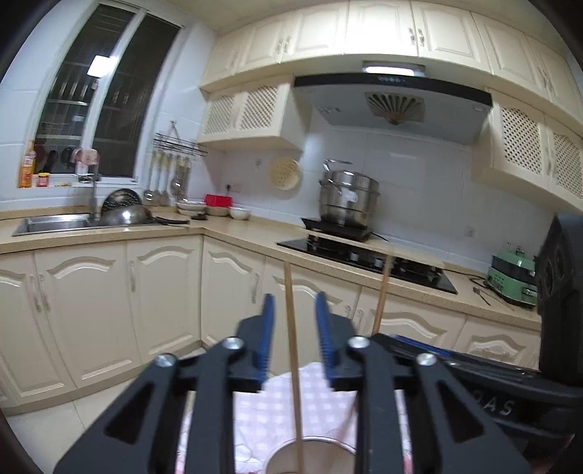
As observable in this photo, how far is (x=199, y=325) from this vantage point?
1.199 meters

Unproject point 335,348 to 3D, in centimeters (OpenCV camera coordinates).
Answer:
(1.6, 3.9, 7.8)

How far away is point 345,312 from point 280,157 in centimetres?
112.2

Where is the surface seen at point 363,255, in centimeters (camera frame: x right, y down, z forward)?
(27.2, 4.2, 84.5)

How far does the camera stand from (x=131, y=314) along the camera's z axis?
0.781m

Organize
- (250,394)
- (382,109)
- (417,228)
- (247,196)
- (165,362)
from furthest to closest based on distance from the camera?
(247,196) > (417,228) > (382,109) > (250,394) > (165,362)

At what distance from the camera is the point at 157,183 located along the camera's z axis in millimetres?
1287

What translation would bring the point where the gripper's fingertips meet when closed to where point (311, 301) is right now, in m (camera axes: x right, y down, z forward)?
(0.068, 0.181, 0.699)

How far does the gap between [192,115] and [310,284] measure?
1.468 meters

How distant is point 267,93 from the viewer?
1131 millimetres

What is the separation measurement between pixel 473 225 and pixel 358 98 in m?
0.907

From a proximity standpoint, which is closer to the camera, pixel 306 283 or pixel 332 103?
pixel 306 283

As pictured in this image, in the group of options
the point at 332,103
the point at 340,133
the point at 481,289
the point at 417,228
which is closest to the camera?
the point at 481,289

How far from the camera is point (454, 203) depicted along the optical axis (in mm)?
996

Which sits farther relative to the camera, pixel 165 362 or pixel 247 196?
pixel 247 196

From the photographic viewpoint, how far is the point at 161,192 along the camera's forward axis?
1.330m

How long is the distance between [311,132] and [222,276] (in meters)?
1.062

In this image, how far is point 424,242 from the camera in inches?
43.64

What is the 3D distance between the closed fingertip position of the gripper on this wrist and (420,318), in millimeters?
695

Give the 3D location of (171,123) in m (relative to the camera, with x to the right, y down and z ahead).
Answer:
(-0.851, -0.837, 1.229)

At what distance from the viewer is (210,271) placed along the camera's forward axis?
1085 mm

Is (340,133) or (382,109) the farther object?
(340,133)

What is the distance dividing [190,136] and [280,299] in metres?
1.339

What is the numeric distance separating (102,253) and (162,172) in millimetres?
871

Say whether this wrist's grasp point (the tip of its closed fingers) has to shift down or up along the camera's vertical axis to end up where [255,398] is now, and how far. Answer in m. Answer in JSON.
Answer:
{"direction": "down", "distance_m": 0.191}

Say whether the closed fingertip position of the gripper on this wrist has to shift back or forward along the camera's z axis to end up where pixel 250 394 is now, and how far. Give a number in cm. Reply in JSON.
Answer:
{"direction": "forward", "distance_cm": 14.4}

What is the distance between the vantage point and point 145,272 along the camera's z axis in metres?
0.827
